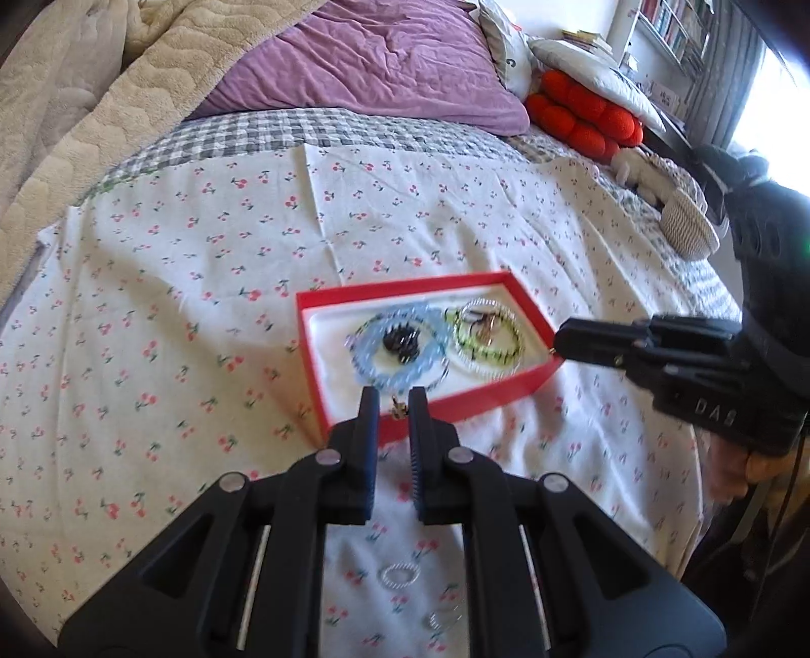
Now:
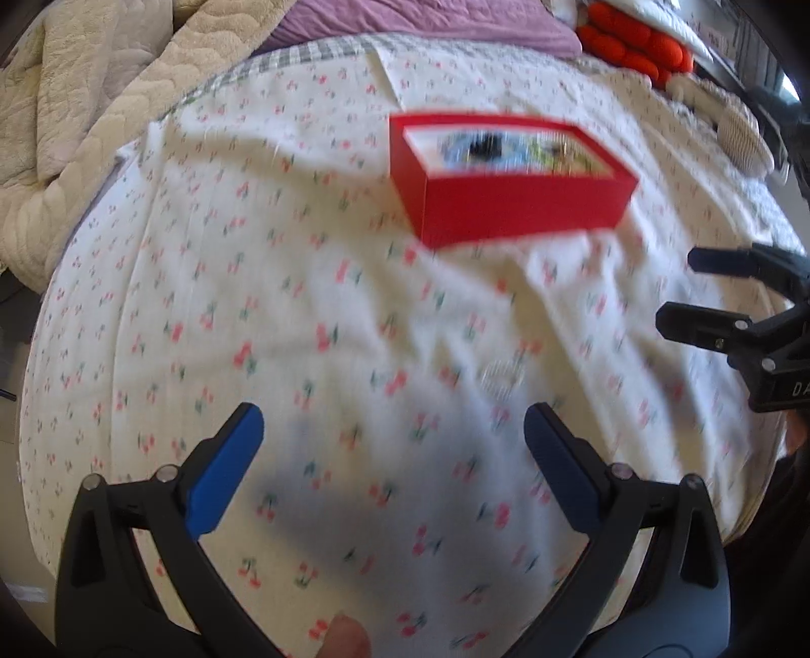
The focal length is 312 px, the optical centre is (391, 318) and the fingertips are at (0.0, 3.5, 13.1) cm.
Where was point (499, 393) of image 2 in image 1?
[398, 587]
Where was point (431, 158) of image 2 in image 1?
[334, 368]
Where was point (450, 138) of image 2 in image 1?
[362, 322]
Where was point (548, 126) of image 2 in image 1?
[476, 281]
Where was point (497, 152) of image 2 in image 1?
[413, 349]
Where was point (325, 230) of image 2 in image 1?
[233, 433]
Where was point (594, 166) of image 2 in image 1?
[520, 335]
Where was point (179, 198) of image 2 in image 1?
[93, 333]
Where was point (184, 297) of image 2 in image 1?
[111, 475]
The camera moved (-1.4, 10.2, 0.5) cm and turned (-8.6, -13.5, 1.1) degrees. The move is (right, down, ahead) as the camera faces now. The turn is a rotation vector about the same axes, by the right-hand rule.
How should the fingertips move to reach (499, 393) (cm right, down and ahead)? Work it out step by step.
Match in image 1: (398, 587)
Lens distortion: too large to triangulate
Estimated depth ≈ 15.0 cm
Right of the camera ≈ 5.5 cm
Down from the camera ≈ 3.9 cm
Offset = (right, down, depth) - fingertips = (5.5, 3.9, 15.0) - (0.0, 3.5, 13.1) = (5.5, 0.4, 1.9) cm
Between the fingers? no
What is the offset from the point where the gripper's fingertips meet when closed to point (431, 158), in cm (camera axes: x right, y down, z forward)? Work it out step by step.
Match in image 1: (334, 368)
Lens distortion: too large to triangulate
Estimated depth ≈ 18.1 cm
Right of the camera ≈ 2.5 cm
Down from the camera ≈ -10.4 cm
Offset = (right, down, depth) - fingertips = (2.5, -10.4, 18.1) - (0.0, 3.5, 13.1) = (2.5, -13.9, 5.0) cm
Between the fingers? no
